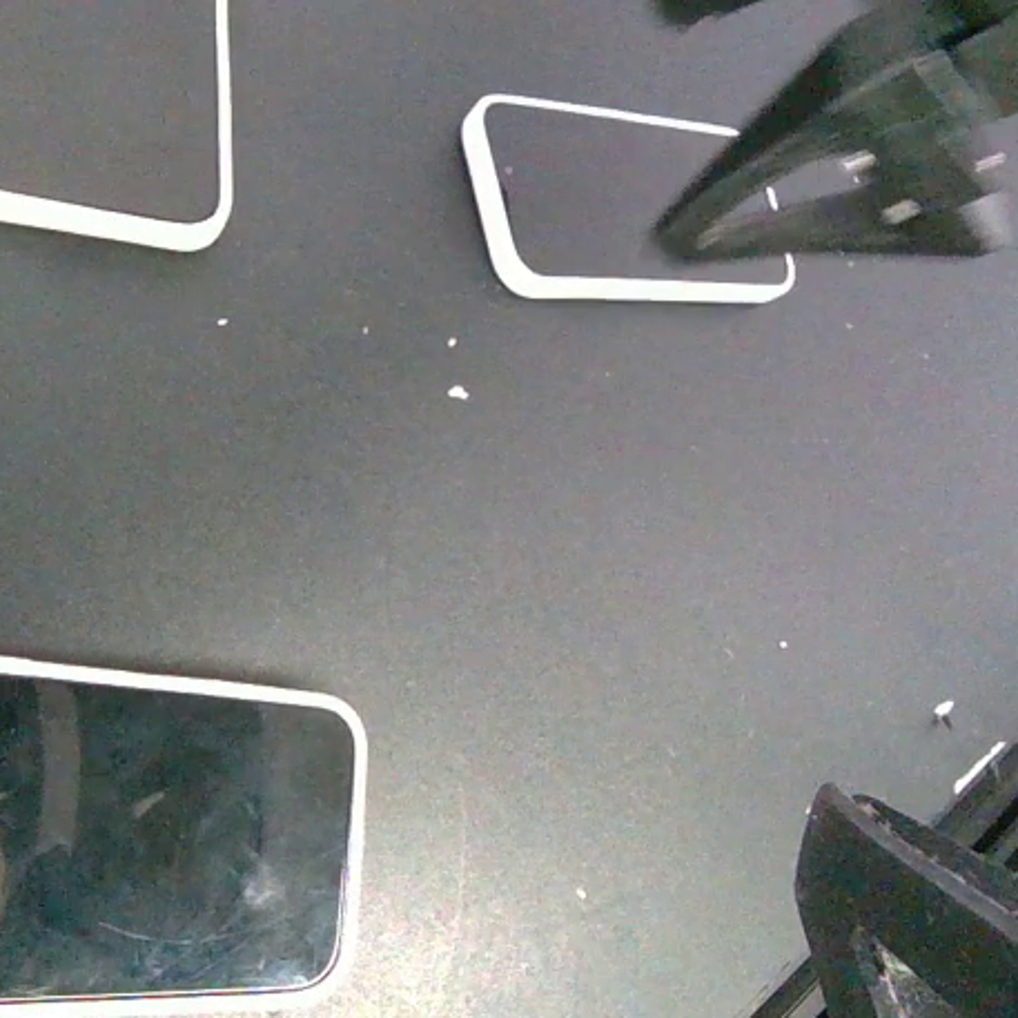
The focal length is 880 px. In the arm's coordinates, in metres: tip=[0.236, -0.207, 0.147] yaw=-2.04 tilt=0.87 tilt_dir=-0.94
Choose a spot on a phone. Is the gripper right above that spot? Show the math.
Phone: at (87, 125)
Where the gripper would land: (145, 822)
Error right in the picture ≈ -0.033 m
Error up in the picture ≈ 0.182 m
Picture right, in the arm's axes = (cos(yaw), sin(yaw)) = (cos(-2.04), sin(-2.04)) = (-0.452, -0.892)
Picture up, in the arm's axes = (-sin(yaw), cos(yaw)) = (0.892, -0.452)
Move = error right · picture right + error up · picture up = -0.033 · (-0.452, -0.892) + 0.182 · (0.892, -0.452) = (0.177, -0.053) m
Target = tip + move = (0.236, -0.207) + (0.177, -0.053) = (0.413, -0.260) m
Length of the move = √(0.177² + (-0.053)²) = 0.185 m
Lined up (within 0.02 m)? 0.185 ≥ 0.02, so no
